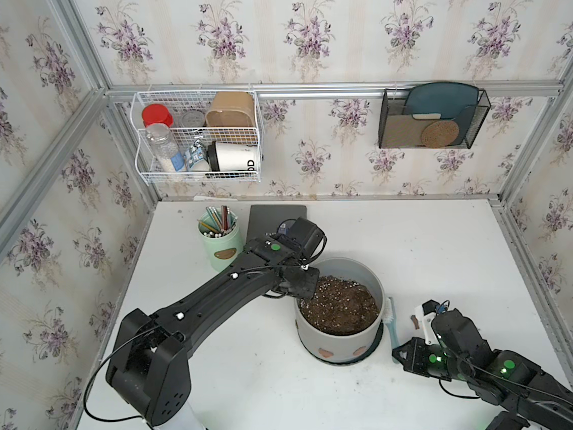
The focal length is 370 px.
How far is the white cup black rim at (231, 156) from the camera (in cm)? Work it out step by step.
Endpoints: (206, 156), (256, 156)
Actual size ~ 12.5 cm
Size in the image = 256 - 206 = 50 px
Distance = focal length * actual size / size in the image = 370 * 12.5 / 50 = 92.5 cm
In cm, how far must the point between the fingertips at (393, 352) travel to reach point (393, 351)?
0.8
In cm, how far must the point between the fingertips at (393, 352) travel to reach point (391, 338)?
3.4
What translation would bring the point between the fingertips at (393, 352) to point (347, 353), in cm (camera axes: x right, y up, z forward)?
-9.9, -0.6, 1.2
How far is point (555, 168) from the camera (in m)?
1.05
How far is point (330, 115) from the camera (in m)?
1.06
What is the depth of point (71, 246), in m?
0.87
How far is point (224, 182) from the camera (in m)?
1.23
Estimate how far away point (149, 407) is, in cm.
44.6
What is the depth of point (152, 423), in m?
0.44
